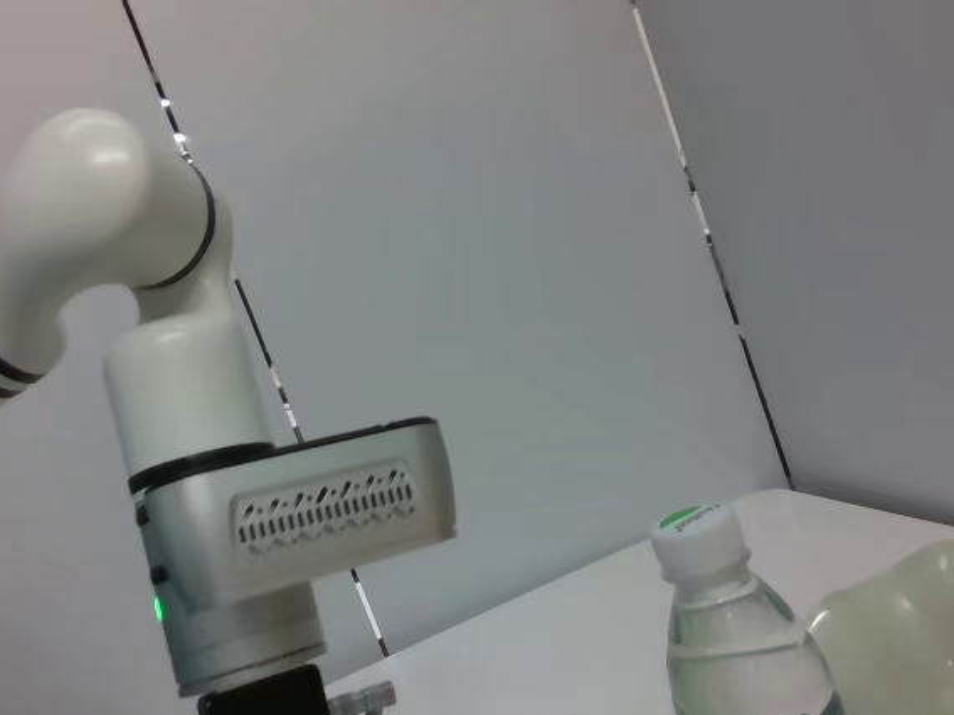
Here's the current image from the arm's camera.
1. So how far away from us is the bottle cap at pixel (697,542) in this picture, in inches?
14.5 in
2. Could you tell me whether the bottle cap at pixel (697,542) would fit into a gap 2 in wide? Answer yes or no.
yes
